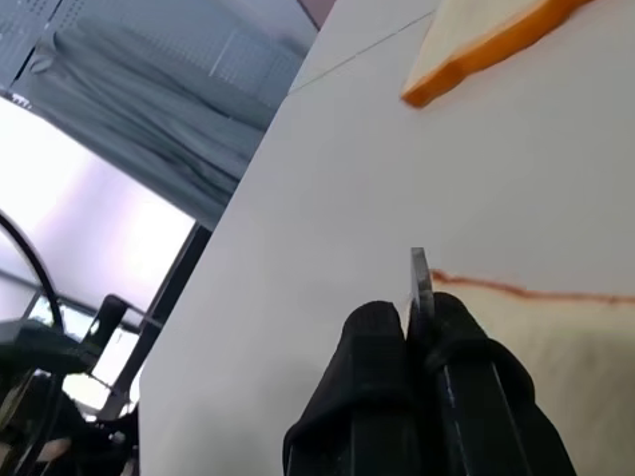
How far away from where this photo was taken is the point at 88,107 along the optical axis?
3.962 feet

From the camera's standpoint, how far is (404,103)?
0.30 metres

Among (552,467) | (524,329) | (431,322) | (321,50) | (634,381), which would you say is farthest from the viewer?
(321,50)

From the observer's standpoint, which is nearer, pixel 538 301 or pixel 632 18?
pixel 538 301

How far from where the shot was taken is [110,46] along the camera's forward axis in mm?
1218

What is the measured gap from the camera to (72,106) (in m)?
1.20

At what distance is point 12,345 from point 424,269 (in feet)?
0.56

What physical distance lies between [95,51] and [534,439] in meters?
1.33

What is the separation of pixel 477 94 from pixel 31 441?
0.25 meters

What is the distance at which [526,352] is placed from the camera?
131mm

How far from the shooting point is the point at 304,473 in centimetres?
6.1

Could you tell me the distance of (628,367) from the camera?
10.6cm

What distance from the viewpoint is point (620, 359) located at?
0.11 meters

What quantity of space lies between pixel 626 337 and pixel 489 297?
4.6 cm

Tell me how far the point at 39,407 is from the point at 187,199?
105.8 cm

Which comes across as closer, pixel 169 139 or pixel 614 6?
pixel 614 6

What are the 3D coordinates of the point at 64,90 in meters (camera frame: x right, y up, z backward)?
(-0.548, 0.320, -1.200)

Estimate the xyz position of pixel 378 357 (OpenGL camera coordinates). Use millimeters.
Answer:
(8, -16, -71)

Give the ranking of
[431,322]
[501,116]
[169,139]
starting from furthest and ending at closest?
[169,139], [501,116], [431,322]

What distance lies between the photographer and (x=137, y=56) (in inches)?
48.42

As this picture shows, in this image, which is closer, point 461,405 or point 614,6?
point 461,405

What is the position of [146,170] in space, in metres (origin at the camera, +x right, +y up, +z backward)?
(-0.388, 0.152, -1.240)
